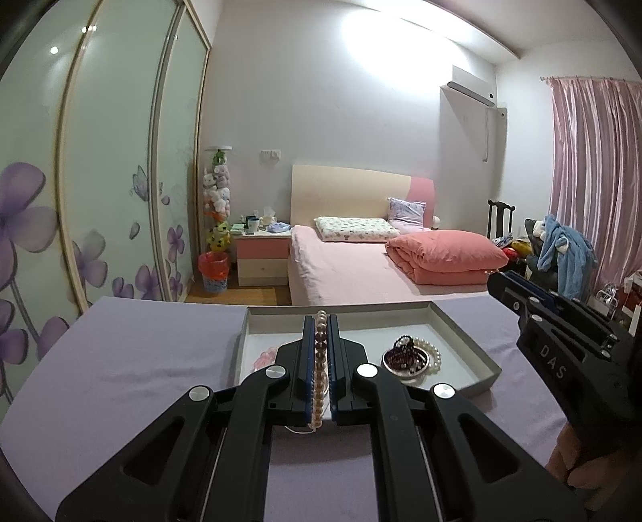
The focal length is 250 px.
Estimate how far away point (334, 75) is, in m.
1.822
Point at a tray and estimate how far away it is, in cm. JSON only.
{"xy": [375, 327], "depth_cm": 38.6}
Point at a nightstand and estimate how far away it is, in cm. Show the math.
Location: (261, 252)
Endpoints: (262, 230), (263, 286)
Size in pixels = √((263 - 262)² + (286 - 230)²) = 56 px
Real size ≈ 46.0 cm
Depth = focal length · real size / size in pixels = 250 · 46.0 / 56 = 205.4 cm
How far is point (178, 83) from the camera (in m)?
1.154
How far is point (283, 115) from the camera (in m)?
1.895
